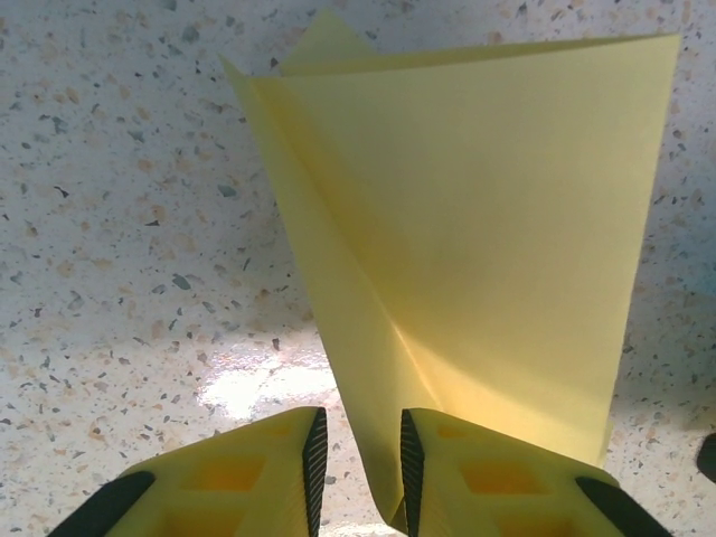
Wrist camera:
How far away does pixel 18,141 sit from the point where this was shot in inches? 3.9 inches
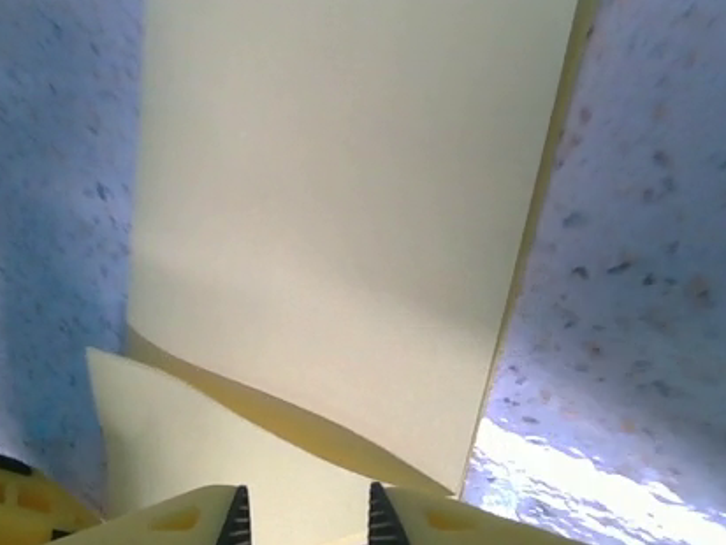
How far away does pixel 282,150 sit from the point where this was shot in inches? 5.5 inches
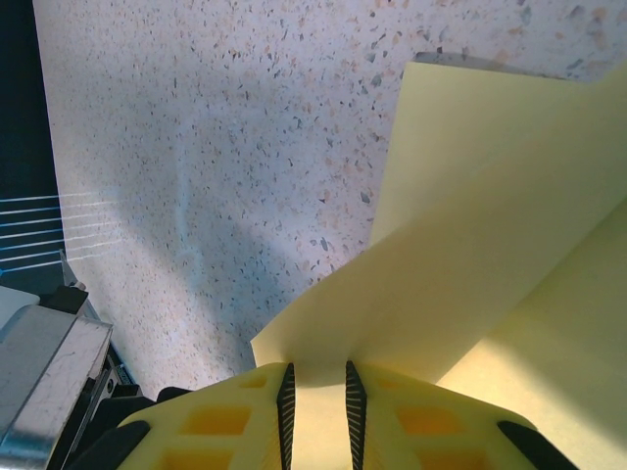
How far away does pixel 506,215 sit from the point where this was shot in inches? 3.3 inches
